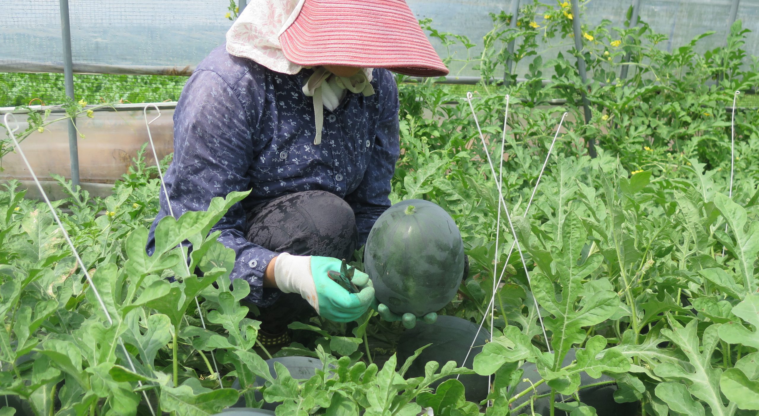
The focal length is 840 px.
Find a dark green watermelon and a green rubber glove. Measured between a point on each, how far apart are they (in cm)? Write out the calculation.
Dark green watermelon: at (415, 257), depth: about 157.1 cm
Green rubber glove: at (323, 286), depth: about 166.5 cm
Offset in the image plane: about 19.0 cm
Depth offset = 166.5 - 157.1 = 9.4 cm
Straight-line distance = sqrt(offset in the image plane^2 + depth offset^2) = sqrt(19.0^2 + 9.4^2) = 21.2 cm
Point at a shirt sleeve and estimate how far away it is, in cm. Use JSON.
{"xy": [215, 170], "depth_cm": 185.1}
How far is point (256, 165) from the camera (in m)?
1.960
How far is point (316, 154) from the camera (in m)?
1.973
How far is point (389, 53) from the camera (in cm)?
173.5
